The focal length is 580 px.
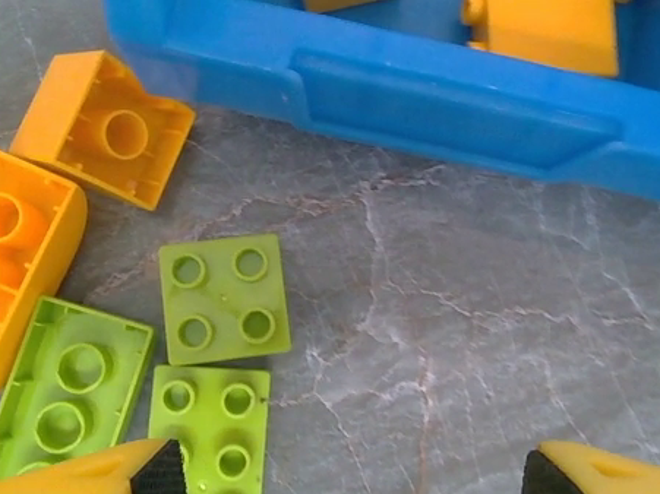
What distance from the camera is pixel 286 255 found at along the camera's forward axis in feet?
0.566

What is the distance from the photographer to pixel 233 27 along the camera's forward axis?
0.122 metres

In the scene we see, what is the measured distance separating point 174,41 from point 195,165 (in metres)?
0.057

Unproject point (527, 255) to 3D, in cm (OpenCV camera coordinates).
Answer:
(6.1, 0.3, 17.7)

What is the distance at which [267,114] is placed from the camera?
0.150 m

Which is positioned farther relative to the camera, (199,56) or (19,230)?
(19,230)

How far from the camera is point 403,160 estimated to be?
179 millimetres

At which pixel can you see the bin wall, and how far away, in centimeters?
(455, 108), 13.0 centimeters

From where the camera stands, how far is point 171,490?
90mm

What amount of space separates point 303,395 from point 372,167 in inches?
2.82

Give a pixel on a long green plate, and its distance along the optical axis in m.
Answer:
(218,474), 0.153 m

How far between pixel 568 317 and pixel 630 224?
37mm

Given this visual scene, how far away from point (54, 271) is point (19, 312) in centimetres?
1.5

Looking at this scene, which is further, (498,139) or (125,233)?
(125,233)

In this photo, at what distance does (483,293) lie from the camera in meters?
0.174

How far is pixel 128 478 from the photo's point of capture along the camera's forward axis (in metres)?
0.075

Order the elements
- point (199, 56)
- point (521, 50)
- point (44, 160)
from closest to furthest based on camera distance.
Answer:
point (199, 56), point (44, 160), point (521, 50)

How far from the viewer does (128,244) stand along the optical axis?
170 millimetres

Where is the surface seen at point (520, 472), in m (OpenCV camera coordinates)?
(0.057, 0.067, 0.168)

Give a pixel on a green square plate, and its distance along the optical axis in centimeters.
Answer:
(224, 291), 15.0 centimeters
